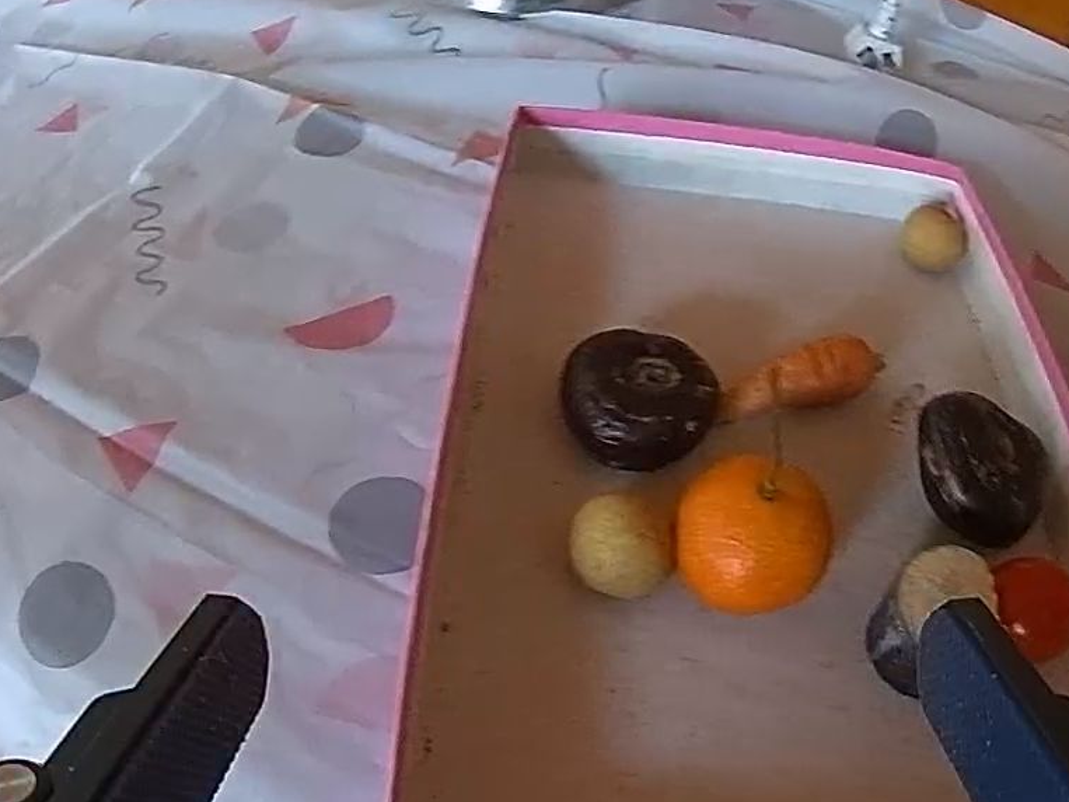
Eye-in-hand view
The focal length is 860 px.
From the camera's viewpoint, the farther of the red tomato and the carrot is the carrot.
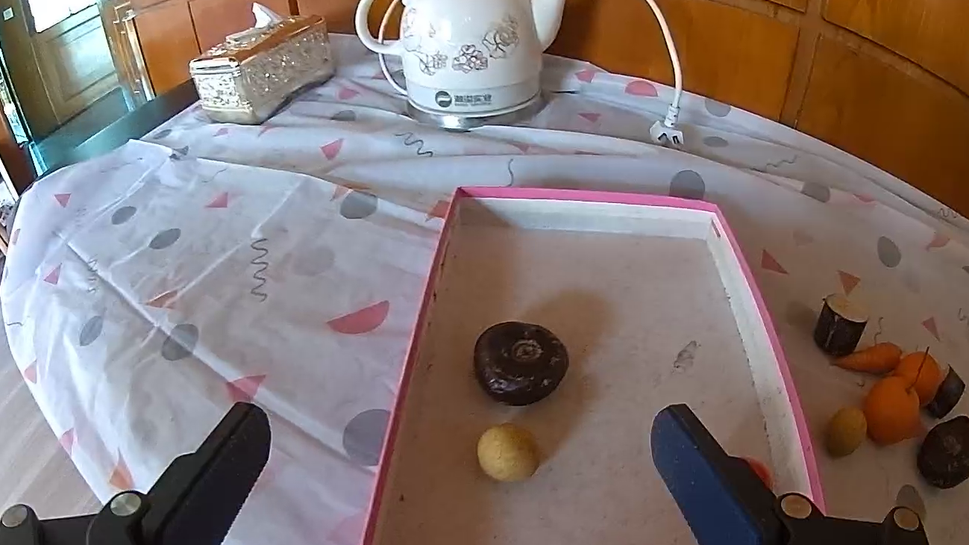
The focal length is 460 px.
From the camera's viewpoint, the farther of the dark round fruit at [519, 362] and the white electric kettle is the white electric kettle.
